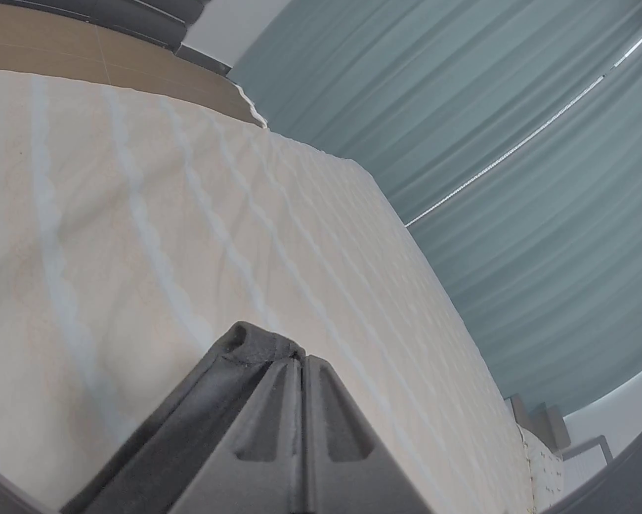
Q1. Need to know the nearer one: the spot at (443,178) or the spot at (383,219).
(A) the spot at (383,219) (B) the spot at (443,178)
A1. A

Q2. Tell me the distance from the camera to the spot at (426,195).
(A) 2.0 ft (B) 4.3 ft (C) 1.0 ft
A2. B

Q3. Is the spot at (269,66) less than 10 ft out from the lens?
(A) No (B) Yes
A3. B

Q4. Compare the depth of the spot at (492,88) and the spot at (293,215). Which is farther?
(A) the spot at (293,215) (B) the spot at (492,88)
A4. B

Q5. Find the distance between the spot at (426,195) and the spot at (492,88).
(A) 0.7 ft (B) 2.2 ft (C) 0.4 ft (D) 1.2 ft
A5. B

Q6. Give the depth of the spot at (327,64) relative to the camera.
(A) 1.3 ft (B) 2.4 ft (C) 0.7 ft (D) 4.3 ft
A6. D

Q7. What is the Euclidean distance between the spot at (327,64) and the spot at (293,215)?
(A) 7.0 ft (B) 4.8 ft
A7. B

